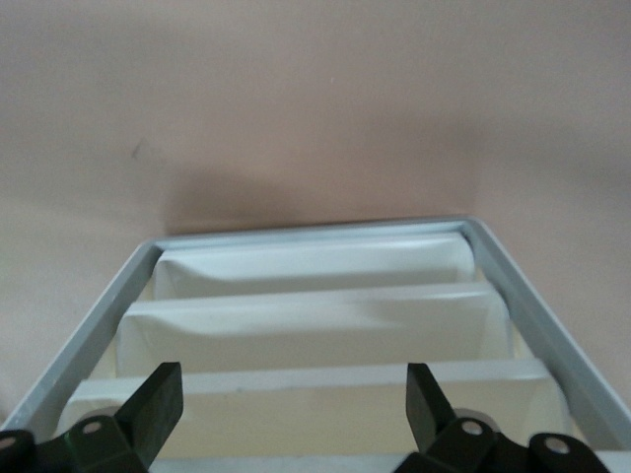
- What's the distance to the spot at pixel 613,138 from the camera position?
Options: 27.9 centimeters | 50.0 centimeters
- 27.9 centimeters
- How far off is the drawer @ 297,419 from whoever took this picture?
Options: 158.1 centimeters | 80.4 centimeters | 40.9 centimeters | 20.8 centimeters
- 20.8 centimeters
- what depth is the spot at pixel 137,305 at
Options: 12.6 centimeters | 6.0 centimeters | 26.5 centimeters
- 26.5 centimeters
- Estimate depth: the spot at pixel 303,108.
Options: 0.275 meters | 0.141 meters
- 0.275 meters
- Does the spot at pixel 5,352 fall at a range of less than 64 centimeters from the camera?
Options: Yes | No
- Yes
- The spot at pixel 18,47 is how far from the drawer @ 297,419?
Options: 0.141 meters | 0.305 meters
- 0.305 meters
